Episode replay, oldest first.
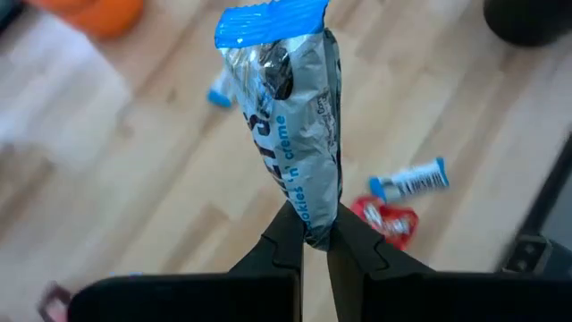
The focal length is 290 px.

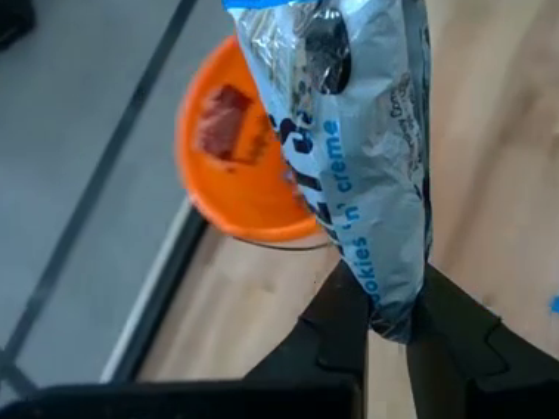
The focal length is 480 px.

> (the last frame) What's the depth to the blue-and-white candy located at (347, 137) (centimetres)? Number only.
6.7
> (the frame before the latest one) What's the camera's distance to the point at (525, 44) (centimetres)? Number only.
36.2
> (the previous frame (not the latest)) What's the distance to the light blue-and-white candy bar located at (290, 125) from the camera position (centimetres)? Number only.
6.9
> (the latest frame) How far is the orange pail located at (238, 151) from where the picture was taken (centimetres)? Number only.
41.6
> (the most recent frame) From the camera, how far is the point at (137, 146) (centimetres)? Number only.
173.1
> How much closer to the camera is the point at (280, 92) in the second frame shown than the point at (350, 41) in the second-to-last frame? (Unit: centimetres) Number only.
32.2
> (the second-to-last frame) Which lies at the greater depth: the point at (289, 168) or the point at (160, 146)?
point at (160, 146)
